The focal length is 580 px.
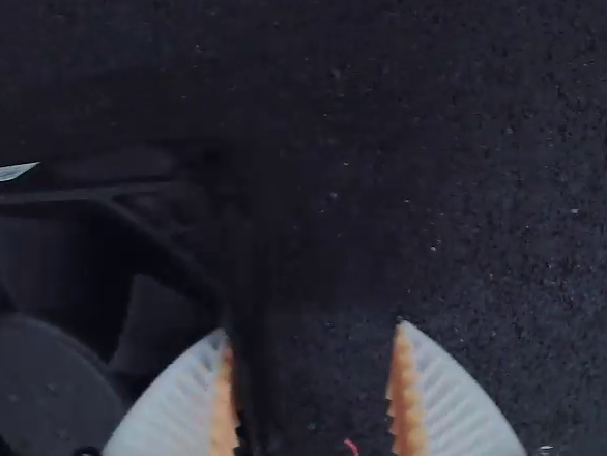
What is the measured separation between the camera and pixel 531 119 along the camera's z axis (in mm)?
107

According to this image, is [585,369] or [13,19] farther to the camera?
[585,369]

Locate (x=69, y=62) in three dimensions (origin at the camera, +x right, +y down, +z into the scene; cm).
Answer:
(-5.0, -3.6, 10.7)

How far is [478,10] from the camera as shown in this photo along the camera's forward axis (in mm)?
100

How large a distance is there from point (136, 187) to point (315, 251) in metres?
0.040

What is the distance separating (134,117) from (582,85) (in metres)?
0.094

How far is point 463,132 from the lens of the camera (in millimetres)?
109

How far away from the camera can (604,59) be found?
0.331ft

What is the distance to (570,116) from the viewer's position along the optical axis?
106 mm

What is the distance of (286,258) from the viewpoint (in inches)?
4.74

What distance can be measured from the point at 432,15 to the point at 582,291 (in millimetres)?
72

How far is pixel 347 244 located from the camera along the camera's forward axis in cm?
11.9

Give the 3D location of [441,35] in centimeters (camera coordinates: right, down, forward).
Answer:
(2.7, -3.8, 10.2)

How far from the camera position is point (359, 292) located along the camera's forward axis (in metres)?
0.122

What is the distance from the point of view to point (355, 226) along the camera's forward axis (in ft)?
0.384

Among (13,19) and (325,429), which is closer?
(13,19)

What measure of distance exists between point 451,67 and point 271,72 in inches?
1.38

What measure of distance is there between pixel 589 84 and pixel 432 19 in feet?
0.122

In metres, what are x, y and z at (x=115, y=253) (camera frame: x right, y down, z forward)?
(-0.042, 0.005, 0.121)

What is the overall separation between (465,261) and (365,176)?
2.9 centimetres
